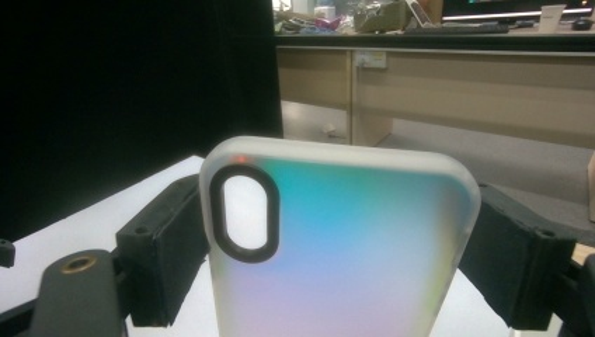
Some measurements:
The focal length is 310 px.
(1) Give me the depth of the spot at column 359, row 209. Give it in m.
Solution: Roughly 0.075 m from the viewpoint.
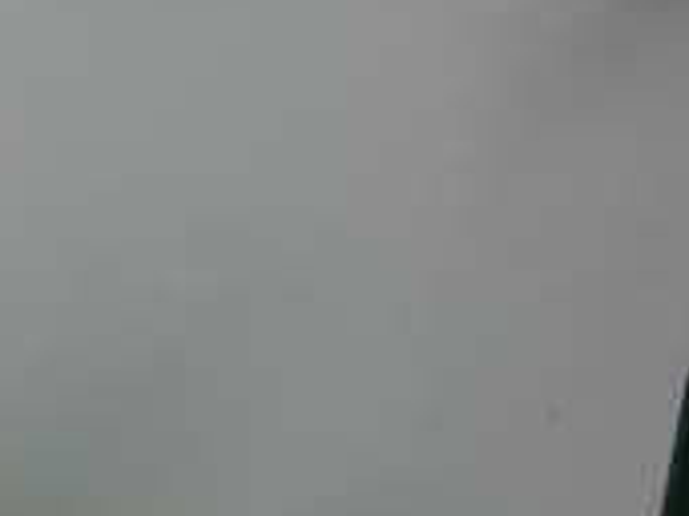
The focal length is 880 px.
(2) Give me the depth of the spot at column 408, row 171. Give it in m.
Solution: Roughly 0.274 m from the viewpoint.
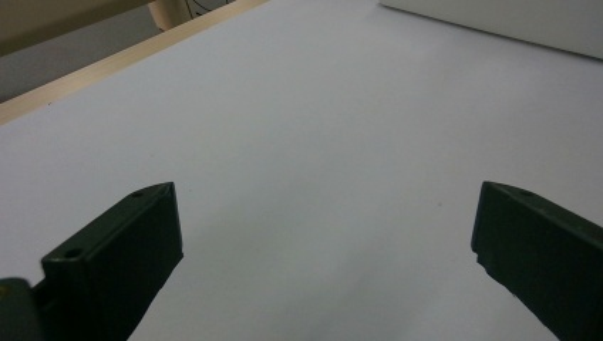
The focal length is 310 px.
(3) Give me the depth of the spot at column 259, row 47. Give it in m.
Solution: Roughly 0.361 m from the viewpoint.
